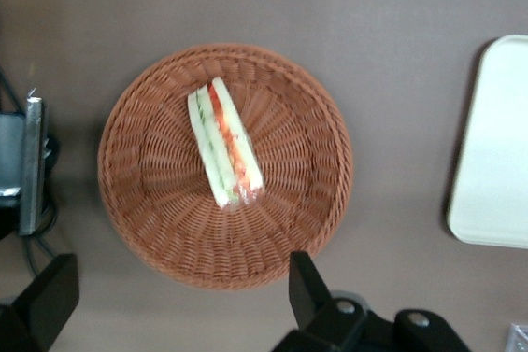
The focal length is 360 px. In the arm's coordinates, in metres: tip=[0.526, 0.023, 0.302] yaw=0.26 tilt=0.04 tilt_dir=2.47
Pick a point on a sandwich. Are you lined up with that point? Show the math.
Sandwich: pixel (224, 143)
Going straight down, the gripper lands at: (223, 166)
Error right in the image ≈ 0.001 m
Error up in the image ≈ 0.019 m
Image right, in the arm's axes = (cos(yaw), sin(yaw)) = (cos(0.26), sin(0.26)) = (0.966, 0.257)
Image up, in the arm's axes = (-sin(yaw), cos(yaw)) = (-0.257, 0.966)
Move = error right × image right + error up × image up = 0.001 × (0.966, 0.257) + 0.019 × (-0.257, 0.966) = (-0.004, 0.019) m
Target = tip + move = (0.526, 0.023) + (-0.004, 0.019) = (0.522, 0.042) m
Distance to move = √((-0.004)² + 0.019²) = 0.019 m
Lined up (within 0.02 m)? 0.019 < 0.02, so yes
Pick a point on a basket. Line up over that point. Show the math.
Basket: pixel (303, 218)
Going straight down, the gripper lands at: (223, 166)
Error right in the image ≈ 0.094 m
Error up in the image ≈ -0.088 m
Image right, in the arm's axes = (cos(yaw), sin(yaw)) = (cos(0.26), sin(0.26)) = (0.966, 0.257)
Image up, in the arm's axes = (-sin(yaw), cos(yaw)) = (-0.257, 0.966)
Move = error right × image right + error up × image up = 0.094 × (0.966, 0.257) + (-0.088) × (-0.257, 0.966) = (0.113, -0.061) m
Target = tip + move = (0.526, 0.023) + (0.113, -0.061) = (0.639, -0.038) m
Distance to move = √(0.113² + (-0.061)²) = 0.128 m
Lined up to begin with (within 0.02 m)? 0.128 ≥ 0.02, so no
